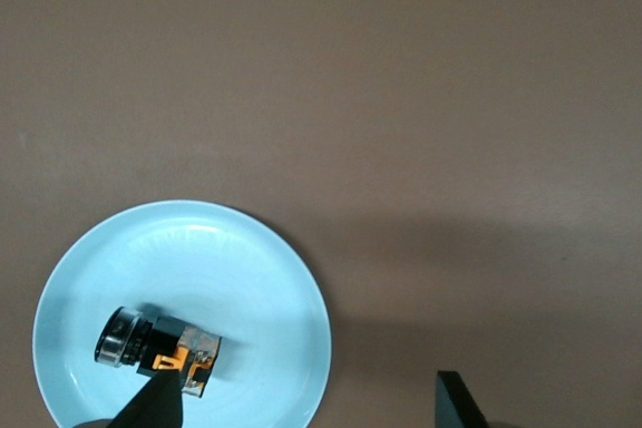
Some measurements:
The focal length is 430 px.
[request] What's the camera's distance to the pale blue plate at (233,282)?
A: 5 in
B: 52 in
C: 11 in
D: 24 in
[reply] C
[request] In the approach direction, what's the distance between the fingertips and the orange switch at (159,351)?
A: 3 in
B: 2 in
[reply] A
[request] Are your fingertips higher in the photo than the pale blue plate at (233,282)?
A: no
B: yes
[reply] A
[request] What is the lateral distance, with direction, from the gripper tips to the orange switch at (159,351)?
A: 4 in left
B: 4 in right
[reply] A
